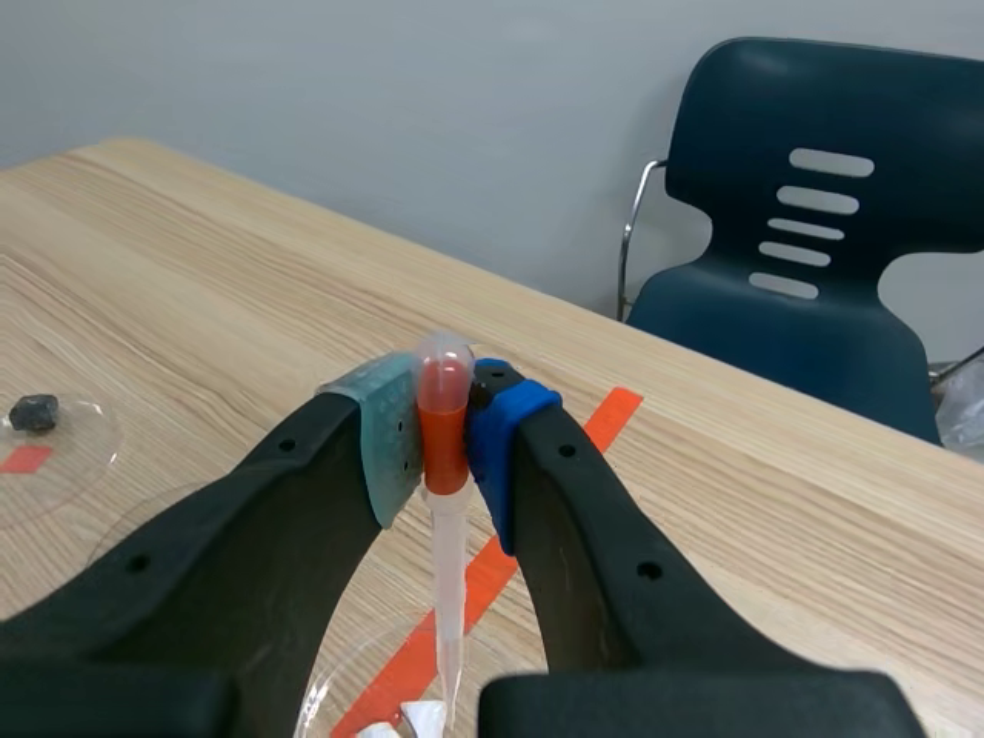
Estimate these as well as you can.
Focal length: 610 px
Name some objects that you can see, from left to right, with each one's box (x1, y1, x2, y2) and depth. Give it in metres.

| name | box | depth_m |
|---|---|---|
| clear plastic dish | [0, 394, 121, 529] | 0.323 |
| orange tape strip | [0, 444, 52, 474] | 0.330 |
| black rock | [8, 394, 58, 432] | 0.336 |
| clear plastic dish | [295, 612, 543, 738] | 0.243 |
| orange tape strip | [331, 387, 643, 738] | 0.249 |
| dark blue chair | [618, 38, 984, 443] | 0.846 |

